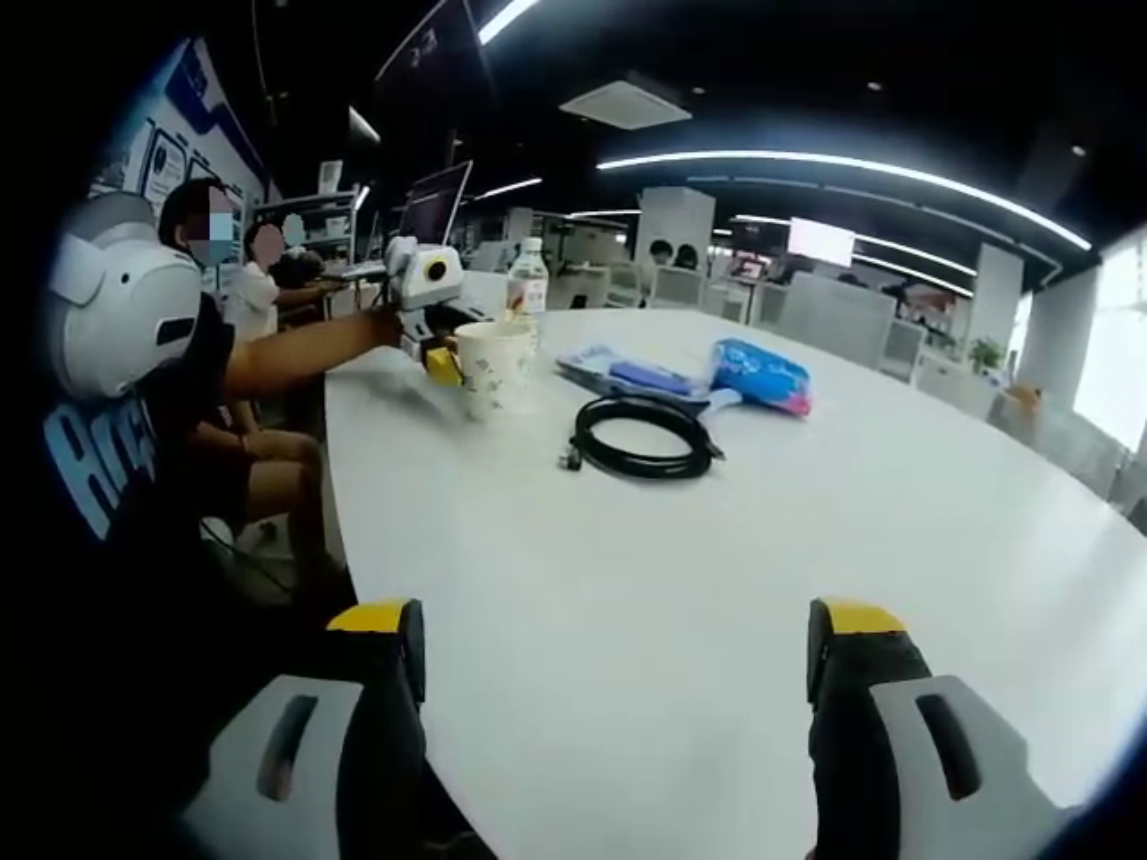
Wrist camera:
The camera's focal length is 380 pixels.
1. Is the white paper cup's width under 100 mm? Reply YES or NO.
YES.
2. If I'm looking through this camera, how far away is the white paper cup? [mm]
Roughly 315 mm.
